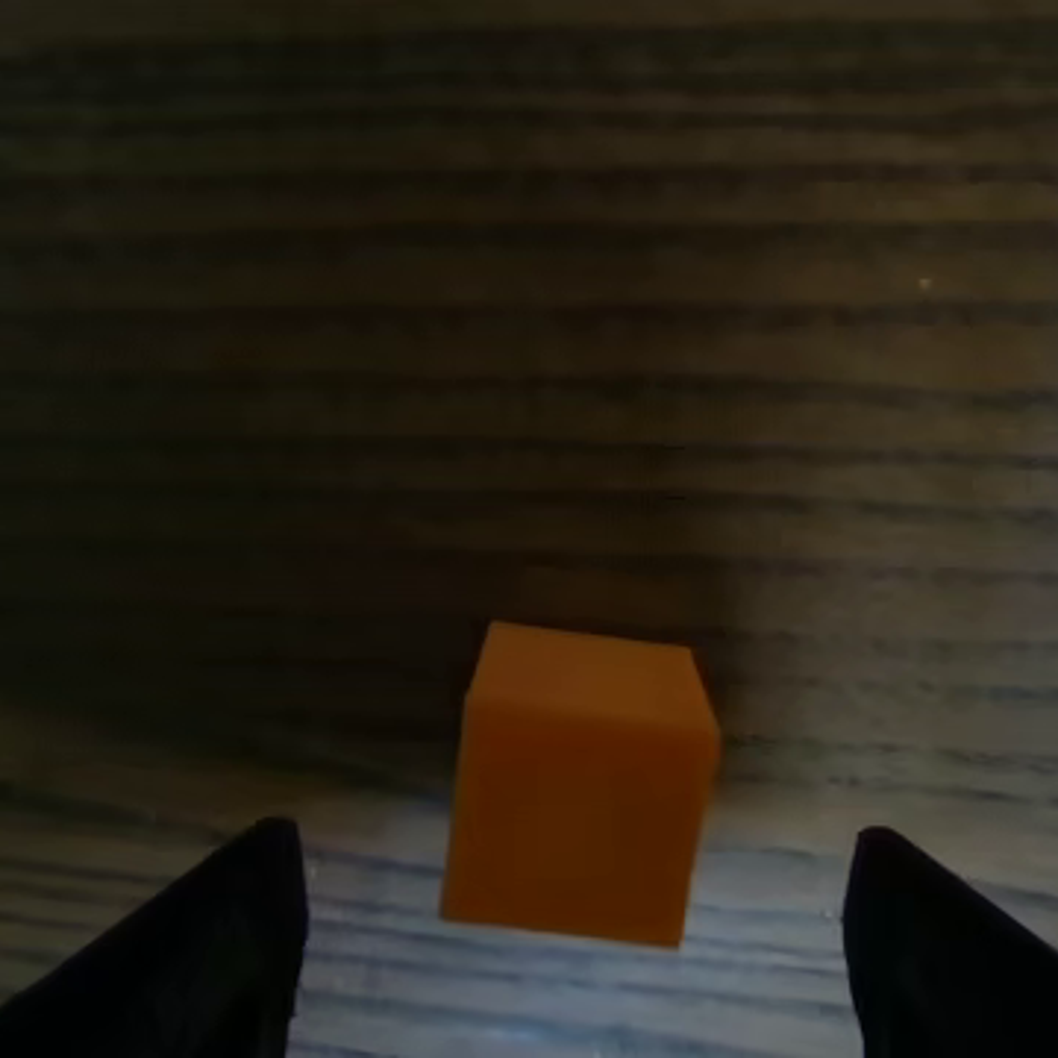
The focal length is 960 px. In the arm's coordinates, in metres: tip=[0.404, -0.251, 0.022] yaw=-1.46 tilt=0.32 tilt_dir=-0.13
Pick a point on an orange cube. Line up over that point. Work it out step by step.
Orange cube: pixel (589, 730)
Going straight down, the gripper lands at: (566, 879)
Gap right in the image ≈ 0.002 m
Gap up in the image ≈ 0.016 m
Image right, in the arm's axes = (cos(yaw), sin(yaw)) = (cos(-1.46), sin(-1.46)) = (0.111, -0.994)
Image up, in the arm's axes = (-sin(yaw), cos(yaw)) = (0.994, 0.111)
Move = gap right · image right + gap up · image up = 0.002 · (0.111, -0.994) + 0.016 · (0.994, 0.111) = (0.016, 0.000) m
New position = tip + move = (0.404, -0.251) + (0.016, 0.000) = (0.420, -0.251) m
Length of the move = √(0.016² + 0.000²) = 0.016 m
Lined up to begin with (within 0.02 m)? 0.016 < 0.02, so yes
